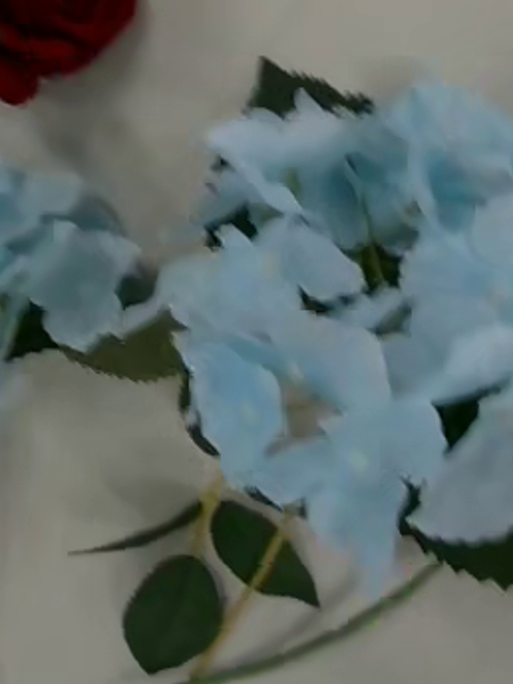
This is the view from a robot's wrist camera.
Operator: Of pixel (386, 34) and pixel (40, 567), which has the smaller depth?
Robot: pixel (386, 34)
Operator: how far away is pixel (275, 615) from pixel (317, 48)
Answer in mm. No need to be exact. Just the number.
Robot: 242
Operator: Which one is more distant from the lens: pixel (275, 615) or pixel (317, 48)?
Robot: pixel (275, 615)
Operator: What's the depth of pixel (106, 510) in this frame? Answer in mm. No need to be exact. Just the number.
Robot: 379
